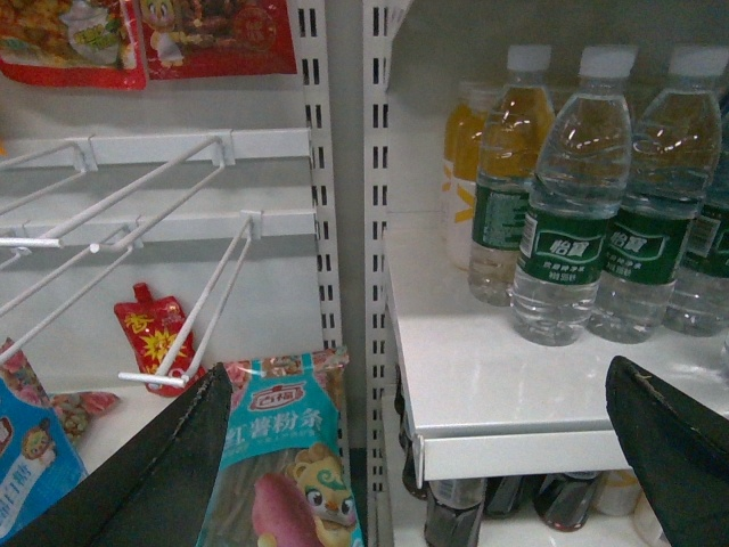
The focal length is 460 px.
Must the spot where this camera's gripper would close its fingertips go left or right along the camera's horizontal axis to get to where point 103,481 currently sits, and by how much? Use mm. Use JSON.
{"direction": "left", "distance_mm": 49}

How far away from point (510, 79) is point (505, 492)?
1.471 ft

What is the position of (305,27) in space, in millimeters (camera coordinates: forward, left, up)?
(491, 74, 279)

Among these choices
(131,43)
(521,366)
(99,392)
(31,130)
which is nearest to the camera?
(521,366)

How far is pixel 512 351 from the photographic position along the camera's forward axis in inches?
15.08

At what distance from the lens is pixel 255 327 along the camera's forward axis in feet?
2.194

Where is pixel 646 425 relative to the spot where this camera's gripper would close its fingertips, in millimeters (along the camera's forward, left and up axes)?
(-12, -44, -4)

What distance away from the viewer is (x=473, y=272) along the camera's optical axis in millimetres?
454

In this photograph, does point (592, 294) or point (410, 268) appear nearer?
point (592, 294)

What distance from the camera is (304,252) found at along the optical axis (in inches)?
24.33

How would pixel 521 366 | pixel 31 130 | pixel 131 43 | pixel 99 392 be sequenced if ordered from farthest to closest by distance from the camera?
pixel 99 392, pixel 31 130, pixel 131 43, pixel 521 366

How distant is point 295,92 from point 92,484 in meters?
0.516

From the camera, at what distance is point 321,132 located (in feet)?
1.797

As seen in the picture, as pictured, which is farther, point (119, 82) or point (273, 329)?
point (273, 329)

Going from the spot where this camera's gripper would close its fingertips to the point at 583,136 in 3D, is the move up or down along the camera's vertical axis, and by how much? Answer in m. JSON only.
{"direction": "up", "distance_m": 0.126}

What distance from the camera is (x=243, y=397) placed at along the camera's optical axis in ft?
2.084

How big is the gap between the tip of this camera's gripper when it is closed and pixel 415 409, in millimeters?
237

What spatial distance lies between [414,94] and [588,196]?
277 millimetres

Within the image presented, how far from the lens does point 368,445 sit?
76.7 cm

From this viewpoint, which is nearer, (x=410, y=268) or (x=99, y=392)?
(x=410, y=268)

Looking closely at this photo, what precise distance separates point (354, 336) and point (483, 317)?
31.7 cm

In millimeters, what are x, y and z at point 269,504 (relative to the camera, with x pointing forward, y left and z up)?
(468, 108, -222)

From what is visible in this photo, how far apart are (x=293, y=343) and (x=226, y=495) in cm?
24.3

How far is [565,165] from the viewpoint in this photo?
32.0cm

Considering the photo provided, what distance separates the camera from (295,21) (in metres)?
0.486

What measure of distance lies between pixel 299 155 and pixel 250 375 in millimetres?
331

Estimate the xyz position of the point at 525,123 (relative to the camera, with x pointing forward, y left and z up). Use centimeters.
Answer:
(36.3, -11.9, 13.0)
